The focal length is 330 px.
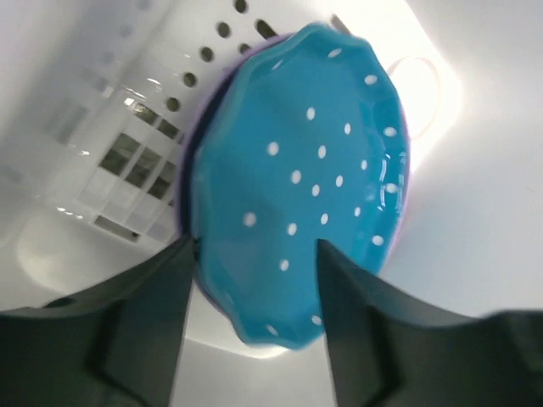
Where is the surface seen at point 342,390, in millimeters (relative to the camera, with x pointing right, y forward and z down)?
(22, 99, 56)

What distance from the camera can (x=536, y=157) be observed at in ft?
0.776

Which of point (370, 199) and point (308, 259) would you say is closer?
point (308, 259)

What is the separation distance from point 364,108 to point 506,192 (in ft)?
0.404

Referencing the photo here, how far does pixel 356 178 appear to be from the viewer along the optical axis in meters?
0.241

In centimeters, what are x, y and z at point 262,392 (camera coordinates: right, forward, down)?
(-0.6, 26.2, 14.8)

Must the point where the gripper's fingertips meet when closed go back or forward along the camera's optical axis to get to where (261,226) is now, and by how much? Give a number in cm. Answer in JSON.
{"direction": "forward", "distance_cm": 5.1}

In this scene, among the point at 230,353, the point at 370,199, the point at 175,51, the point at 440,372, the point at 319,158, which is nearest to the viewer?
the point at 440,372

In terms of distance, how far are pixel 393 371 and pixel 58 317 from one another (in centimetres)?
6.0

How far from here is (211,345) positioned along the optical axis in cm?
26.4

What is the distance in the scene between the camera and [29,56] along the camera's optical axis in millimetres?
166

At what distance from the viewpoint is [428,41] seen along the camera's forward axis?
26.8cm

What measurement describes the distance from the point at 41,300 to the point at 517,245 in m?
0.306

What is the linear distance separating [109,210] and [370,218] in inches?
7.24

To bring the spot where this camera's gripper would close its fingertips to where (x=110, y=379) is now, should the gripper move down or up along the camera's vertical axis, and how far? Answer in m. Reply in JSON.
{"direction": "down", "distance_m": 0.020}

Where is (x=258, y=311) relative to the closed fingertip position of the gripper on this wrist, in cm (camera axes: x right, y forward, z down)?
(-0.2, 5.7, 4.8)

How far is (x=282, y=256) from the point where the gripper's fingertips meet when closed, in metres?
0.069

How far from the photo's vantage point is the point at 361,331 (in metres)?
0.080

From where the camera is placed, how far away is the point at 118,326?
0.243 feet

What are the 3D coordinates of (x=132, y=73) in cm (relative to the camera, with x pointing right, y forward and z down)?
(-7.8, 18.6, -7.5)

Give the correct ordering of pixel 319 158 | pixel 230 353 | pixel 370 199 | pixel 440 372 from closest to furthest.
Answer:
pixel 440 372
pixel 319 158
pixel 370 199
pixel 230 353

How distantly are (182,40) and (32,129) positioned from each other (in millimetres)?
95

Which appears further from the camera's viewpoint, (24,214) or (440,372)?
(24,214)

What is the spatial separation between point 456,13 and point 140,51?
0.724ft

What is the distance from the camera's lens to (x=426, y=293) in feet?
0.815

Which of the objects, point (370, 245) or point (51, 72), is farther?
point (370, 245)

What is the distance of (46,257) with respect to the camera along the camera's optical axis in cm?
19.3
